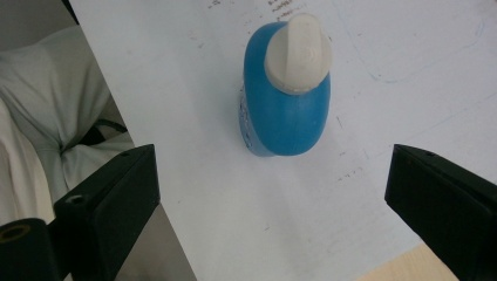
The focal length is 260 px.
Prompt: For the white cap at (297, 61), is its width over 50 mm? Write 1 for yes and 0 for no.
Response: 0

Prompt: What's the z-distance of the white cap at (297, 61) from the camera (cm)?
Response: 11.6 cm.

